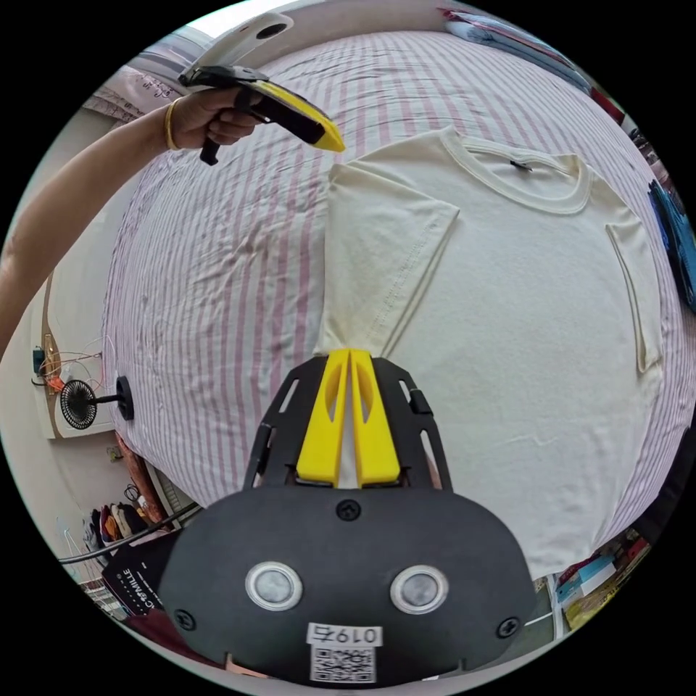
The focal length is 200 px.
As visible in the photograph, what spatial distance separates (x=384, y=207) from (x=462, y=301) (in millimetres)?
148

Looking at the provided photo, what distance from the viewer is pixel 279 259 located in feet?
0.935

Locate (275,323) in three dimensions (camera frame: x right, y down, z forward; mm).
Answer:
(-111, -44, 288)

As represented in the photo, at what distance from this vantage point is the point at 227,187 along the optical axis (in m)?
0.326

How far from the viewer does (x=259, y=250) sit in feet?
0.985

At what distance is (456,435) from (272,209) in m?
0.439

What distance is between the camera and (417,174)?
0.199m

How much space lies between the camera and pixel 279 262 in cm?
28.5

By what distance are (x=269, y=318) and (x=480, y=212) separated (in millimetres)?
324

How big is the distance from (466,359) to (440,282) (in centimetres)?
8.8

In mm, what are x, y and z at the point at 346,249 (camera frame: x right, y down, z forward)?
(-5, -125, 226)

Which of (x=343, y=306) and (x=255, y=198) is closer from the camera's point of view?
(x=343, y=306)

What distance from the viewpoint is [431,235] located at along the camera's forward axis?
0.198 m

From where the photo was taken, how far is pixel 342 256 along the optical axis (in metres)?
0.227

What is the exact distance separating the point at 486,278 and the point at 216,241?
48.1cm

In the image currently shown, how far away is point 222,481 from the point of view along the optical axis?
1.175ft

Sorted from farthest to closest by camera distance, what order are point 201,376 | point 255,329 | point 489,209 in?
point 201,376 → point 255,329 → point 489,209

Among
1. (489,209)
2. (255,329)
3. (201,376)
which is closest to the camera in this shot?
(489,209)

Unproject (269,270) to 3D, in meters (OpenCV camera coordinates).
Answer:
(-0.129, -0.132, 0.293)

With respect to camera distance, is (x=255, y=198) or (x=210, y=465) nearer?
(x=255, y=198)

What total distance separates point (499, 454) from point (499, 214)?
290 mm

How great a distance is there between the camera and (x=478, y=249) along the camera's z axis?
0.186 metres
